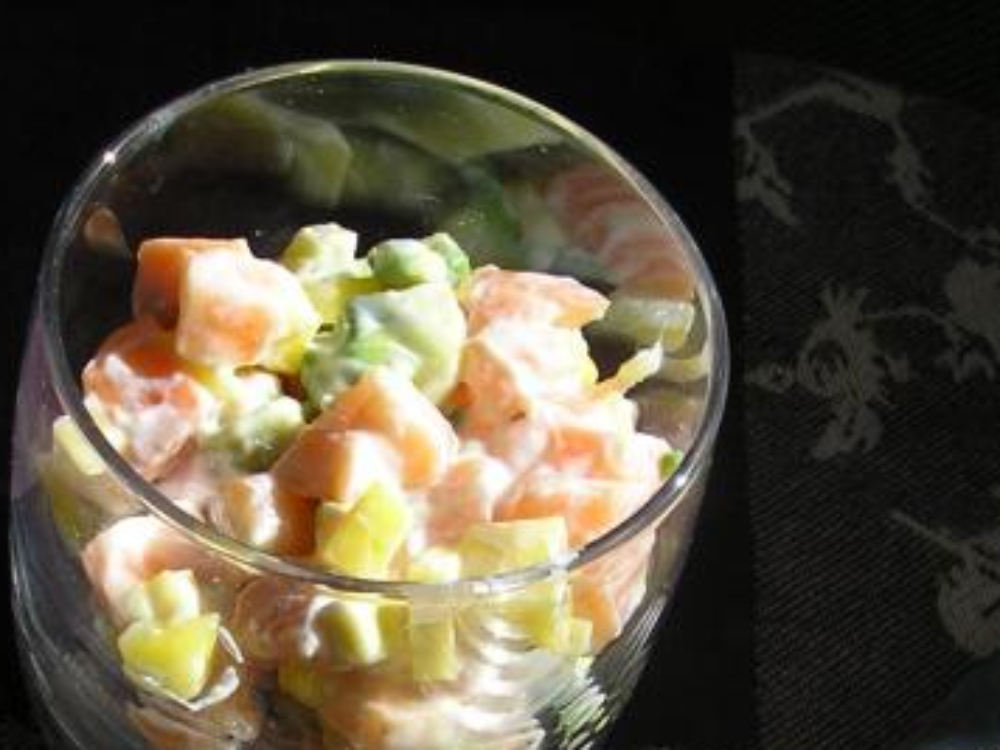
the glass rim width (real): 0.083 m
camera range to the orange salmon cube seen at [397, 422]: 0.399 m
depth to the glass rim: 0.380 m
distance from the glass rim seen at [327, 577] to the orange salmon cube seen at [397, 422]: 0.027 m
